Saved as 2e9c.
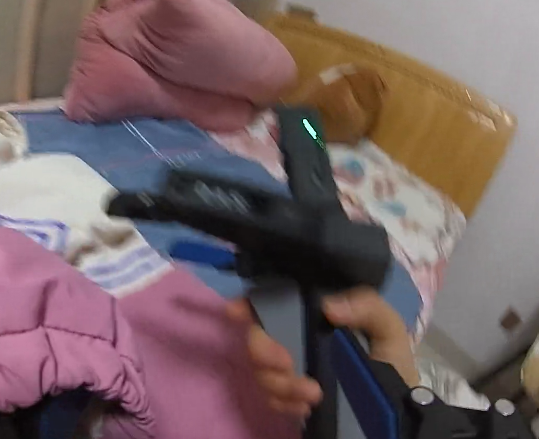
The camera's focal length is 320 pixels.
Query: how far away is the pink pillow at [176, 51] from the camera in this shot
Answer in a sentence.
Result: Looking through the camera, the pink pillow at [176, 51] is about 0.683 meters away.
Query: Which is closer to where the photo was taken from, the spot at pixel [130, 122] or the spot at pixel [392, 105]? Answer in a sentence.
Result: In the comparison between the spot at pixel [130, 122] and the spot at pixel [392, 105], the closer to the camera is the spot at pixel [130, 122].
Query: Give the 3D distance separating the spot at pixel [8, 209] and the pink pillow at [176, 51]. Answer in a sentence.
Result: Taking depth into account, the spot at pixel [8, 209] and the pink pillow at [176, 51] are 0.550 meters apart.
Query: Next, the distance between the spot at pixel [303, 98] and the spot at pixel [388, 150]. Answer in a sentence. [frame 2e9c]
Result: Between the spot at pixel [303, 98] and the spot at pixel [388, 150], the distance is 0.430 meters.
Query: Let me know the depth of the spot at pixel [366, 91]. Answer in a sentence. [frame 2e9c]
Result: The photo places the spot at pixel [366, 91] at a depth of 0.945 meters.
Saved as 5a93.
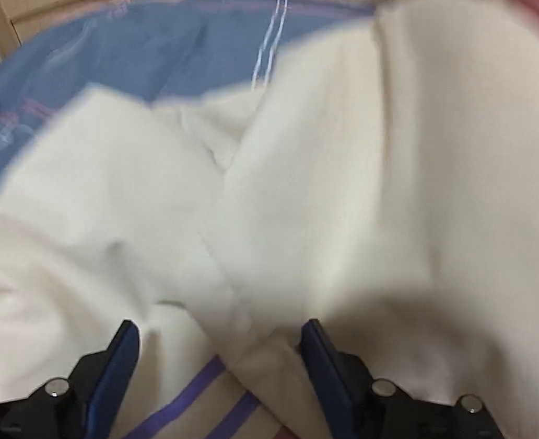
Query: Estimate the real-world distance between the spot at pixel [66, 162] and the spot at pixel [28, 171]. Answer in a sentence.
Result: The Euclidean distance from the spot at pixel [66, 162] to the spot at pixel [28, 171] measures 0.023 meters.
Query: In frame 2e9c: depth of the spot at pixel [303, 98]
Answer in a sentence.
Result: Along the camera's viewing axis, the spot at pixel [303, 98] is 0.963 meters out.
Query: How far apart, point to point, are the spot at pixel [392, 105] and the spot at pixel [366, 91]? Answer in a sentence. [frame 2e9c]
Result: As the crow flies, the spot at pixel [392, 105] to the spot at pixel [366, 91] is 0.249 meters.
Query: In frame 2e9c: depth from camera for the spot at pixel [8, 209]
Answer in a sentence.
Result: Measured from the camera, the spot at pixel [8, 209] is 0.320 meters away.
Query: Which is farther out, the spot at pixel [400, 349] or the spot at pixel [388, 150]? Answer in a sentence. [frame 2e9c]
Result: In terms of distance to the camera, between the spot at pixel [400, 349] and the spot at pixel [388, 150] the larger belongs to the spot at pixel [388, 150].
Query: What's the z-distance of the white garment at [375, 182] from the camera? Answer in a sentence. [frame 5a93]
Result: In camera coordinates, the white garment at [375, 182] has a depth of 0.131 meters.
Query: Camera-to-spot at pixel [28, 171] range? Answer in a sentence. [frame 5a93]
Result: The distance from the camera to the spot at pixel [28, 171] comes out to 0.127 meters.
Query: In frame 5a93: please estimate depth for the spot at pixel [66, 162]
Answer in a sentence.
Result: The distance from the camera to the spot at pixel [66, 162] is 0.131 meters.
